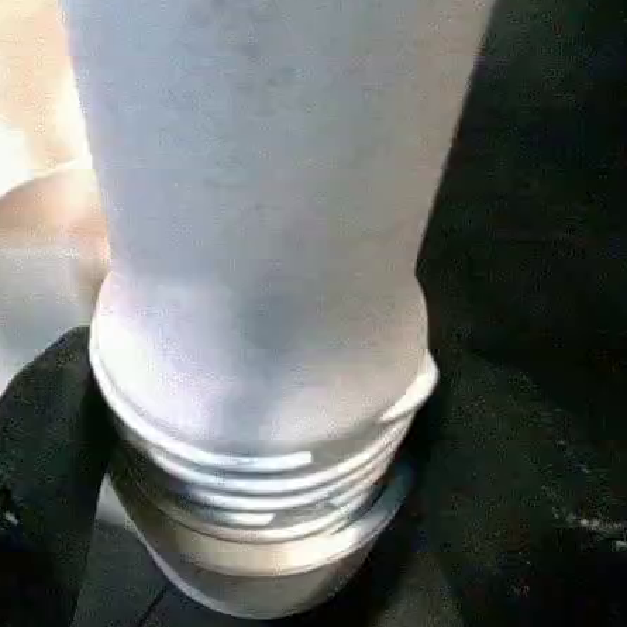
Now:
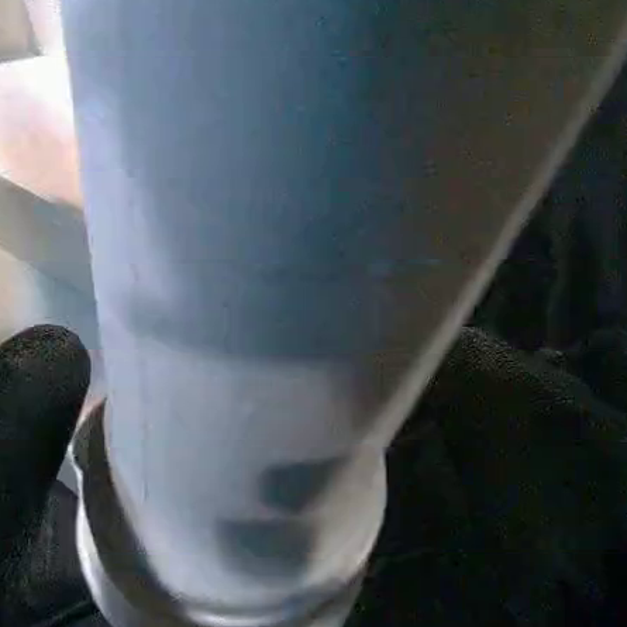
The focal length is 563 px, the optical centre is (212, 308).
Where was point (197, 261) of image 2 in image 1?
moved
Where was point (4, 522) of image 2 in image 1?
on the gripper
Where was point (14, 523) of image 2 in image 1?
on the gripper
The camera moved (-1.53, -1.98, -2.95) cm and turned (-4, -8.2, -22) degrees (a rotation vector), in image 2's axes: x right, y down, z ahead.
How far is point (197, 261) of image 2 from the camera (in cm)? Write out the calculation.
Match in image 1: it moved, so can't triangulate
Estimated depth ≈ 5.1 cm
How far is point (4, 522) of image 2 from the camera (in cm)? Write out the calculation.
Match in image 1: it moves with the camera, so can't triangulate
Estimated depth ≈ 6.7 cm
